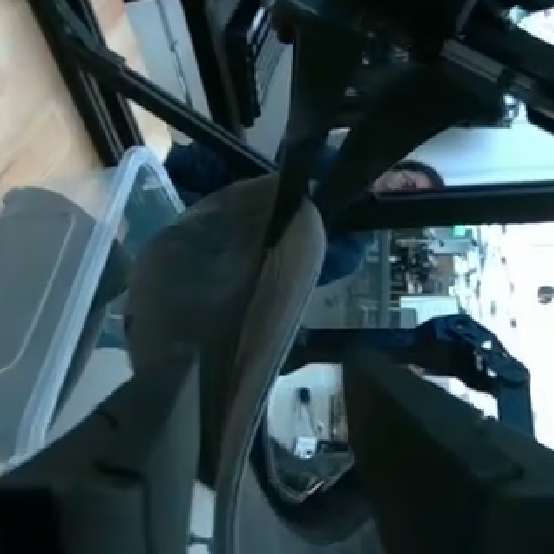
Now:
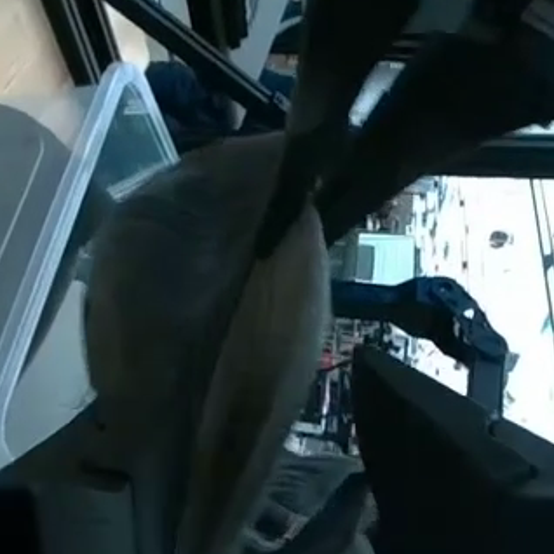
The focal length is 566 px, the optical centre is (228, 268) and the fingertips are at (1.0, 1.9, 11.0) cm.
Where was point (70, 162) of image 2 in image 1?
[96, 228]
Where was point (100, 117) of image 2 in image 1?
[120, 189]
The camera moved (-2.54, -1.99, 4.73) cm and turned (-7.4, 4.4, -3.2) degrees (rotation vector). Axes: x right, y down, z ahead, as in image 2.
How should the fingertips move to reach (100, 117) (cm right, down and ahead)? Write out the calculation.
Same point in image 1: (120, 189)
Lens distortion: small
With the camera's turn undone = (120, 189) rotated by (7.4, -4.4, 3.2) degrees = (77, 103)
Shift in x = 77 - 100 = -23 px
Pixels from centre = 77 - 228 = -151 px
Depth = (focal length * move right - pixels from centre * move ahead) / shift = (566 * (-2.54) - (-151) * 4.73) / (-23) = (-1437.64 - (-714.23)) / (-23) = -723.41 / (-23) = 31.5 cm
Right of the camera = (x - centre x) * depth / focal length = (100 - 228) * 31.5 / 566 = -7.1 cm
Down from the camera = (y - centre y) * depth / focal length = (117 - 268) * 31.5 / 566 = -8.4 cm
Offset = (right, down, depth) - fingertips = (-7.1, -8.4, 31.5) - (1.0, 1.9, 11.0) = (-8.1, -10.3, 20.5) cm
Between the fingers? no
